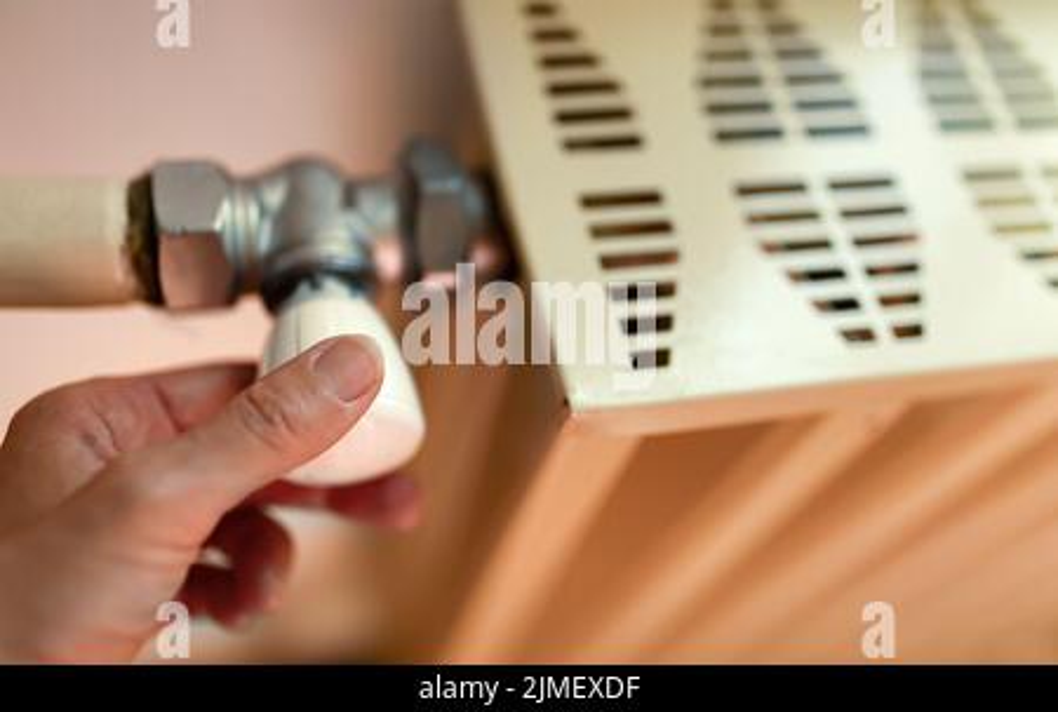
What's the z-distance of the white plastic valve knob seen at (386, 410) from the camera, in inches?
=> approximately 14.0 inches
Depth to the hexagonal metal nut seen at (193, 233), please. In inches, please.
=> approximately 14.6 inches
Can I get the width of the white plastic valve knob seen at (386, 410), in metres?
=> approximately 0.031 metres
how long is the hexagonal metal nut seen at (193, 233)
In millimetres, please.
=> approximately 32 millimetres
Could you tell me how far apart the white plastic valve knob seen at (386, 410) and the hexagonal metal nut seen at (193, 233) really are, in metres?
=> approximately 0.060 metres
